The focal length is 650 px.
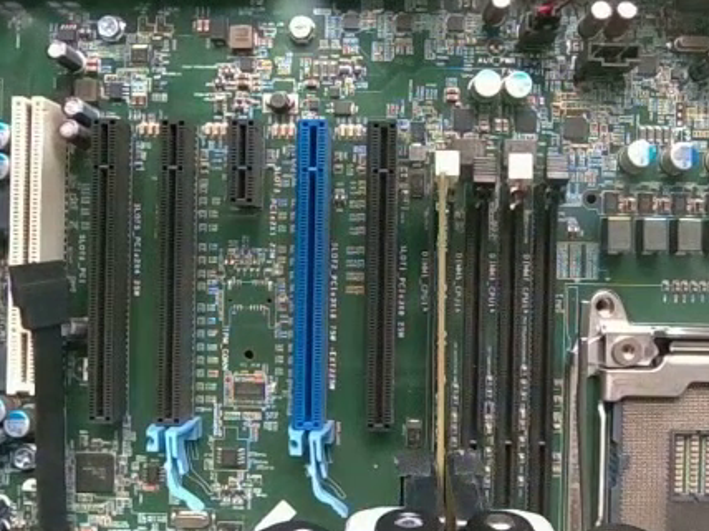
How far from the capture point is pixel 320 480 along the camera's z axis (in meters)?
0.186

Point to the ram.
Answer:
(443, 351)

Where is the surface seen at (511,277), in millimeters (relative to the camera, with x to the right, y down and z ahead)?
(47, 3, 193)

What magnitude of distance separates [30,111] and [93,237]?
0.131ft

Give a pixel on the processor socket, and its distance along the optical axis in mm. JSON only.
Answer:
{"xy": [694, 459], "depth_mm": 189}

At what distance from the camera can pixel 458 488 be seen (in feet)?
0.432

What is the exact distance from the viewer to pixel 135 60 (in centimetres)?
20.2

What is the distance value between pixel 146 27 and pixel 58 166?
0.164ft

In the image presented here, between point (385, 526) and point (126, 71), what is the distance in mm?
158

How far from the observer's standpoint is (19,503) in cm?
20.7

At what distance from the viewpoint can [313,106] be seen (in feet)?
0.650

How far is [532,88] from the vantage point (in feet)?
0.636

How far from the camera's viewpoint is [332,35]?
0.199 meters

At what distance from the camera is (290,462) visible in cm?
20.1

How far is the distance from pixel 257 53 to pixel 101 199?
64mm

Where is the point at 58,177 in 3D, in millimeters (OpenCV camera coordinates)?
(-88, -26, 200)

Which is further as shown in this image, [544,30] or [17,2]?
[17,2]
